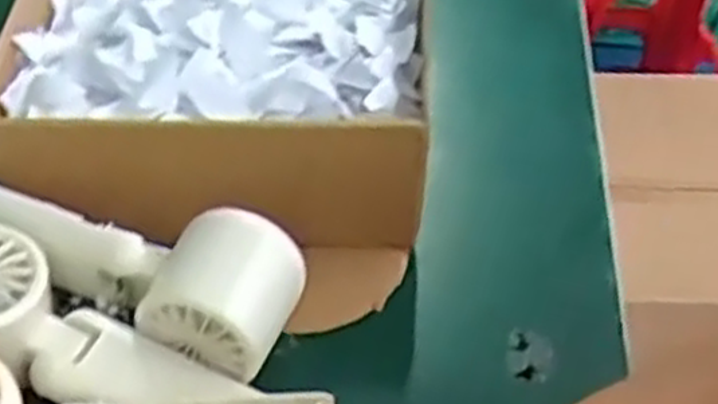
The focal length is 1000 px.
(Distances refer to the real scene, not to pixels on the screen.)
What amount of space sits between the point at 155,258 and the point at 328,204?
8.4cm

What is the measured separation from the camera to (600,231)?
506mm

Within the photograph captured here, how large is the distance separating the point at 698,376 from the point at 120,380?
0.214 metres

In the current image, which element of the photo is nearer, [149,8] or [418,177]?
[418,177]

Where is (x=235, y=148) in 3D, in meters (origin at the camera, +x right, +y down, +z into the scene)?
(-0.053, -0.023, 0.424)

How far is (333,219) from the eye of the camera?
0.452 metres

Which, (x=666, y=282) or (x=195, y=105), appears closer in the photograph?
(x=195, y=105)

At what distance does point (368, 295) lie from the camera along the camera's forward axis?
0.455 m

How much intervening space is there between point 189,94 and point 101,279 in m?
0.097

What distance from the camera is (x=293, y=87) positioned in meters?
0.451

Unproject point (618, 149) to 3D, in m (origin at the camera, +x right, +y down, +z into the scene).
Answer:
(0.298, -0.059, 1.209)

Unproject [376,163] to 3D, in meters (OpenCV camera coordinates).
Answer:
(0.007, -0.016, 0.429)

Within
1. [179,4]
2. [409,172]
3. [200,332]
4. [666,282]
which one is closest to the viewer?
[200,332]

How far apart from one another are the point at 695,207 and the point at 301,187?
83.4cm

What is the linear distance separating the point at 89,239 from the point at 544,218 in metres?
0.230

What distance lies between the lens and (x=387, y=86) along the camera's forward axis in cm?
46.4

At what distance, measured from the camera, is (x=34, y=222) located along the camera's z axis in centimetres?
41.3

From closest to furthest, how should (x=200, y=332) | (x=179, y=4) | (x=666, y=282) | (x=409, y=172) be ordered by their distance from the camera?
(x=200, y=332)
(x=409, y=172)
(x=179, y=4)
(x=666, y=282)

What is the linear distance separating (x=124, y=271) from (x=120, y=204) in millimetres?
53

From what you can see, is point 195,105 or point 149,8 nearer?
point 195,105

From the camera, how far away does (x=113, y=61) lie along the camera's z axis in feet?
1.527

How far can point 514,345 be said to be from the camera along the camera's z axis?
1.429 ft

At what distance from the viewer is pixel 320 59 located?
49.3 centimetres
